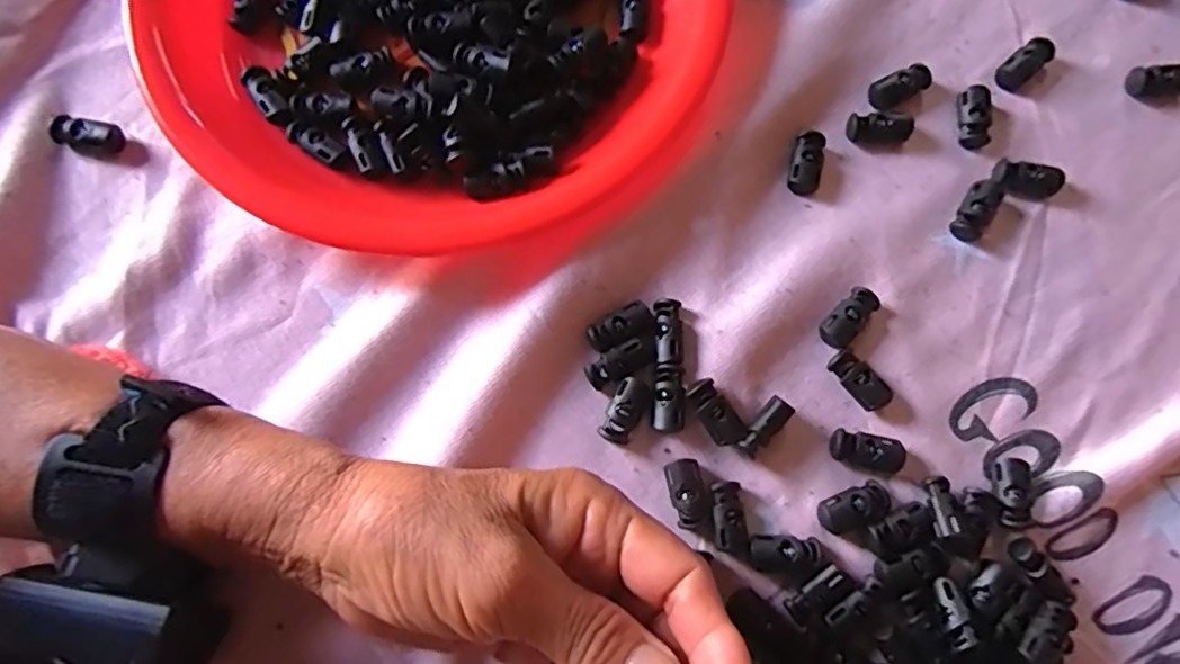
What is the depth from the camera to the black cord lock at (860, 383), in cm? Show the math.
Edge pixels: (834, 354), (886, 406)
Real span parallel to the image plane ≈ 3.0 cm
Span in pixels = sqrt((886 - 834)^2 + (406 - 354)^2) = 74 px
Focal length ≈ 640 px
Distance from the camera = focal length * real span / span in pixels = 640 * 3.0 / 74 = 25.9 cm
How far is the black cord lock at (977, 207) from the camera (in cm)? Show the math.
Edge pixels: (994, 180), (959, 241)
Real span parallel to the image plane ≈ 3.1 cm
Span in pixels = sqrt((994 - 959)^2 + (241 - 180)^2) = 70 px
Distance from the camera = focal length * real span / span in pixels = 640 * 3.1 / 70 = 28.3 cm
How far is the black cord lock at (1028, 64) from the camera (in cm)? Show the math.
Edge pixels: (999, 86), (1050, 39)
Real span parallel to the image plane ≈ 3.3 cm
Span in pixels = sqrt((1050 - 999)^2 + (86 - 39)^2) = 69 px
Distance from the camera = focal length * real span / span in pixels = 640 * 3.3 / 69 = 30.6 cm
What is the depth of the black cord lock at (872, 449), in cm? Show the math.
Edge pixels: (828, 443), (906, 461)
Real span parallel to the image plane ≈ 3.3 cm
Span in pixels = sqrt((906 - 828)^2 + (461 - 443)^2) = 80 px
Distance from the camera = focal length * real span / span in pixels = 640 * 3.3 / 80 = 26.4 cm
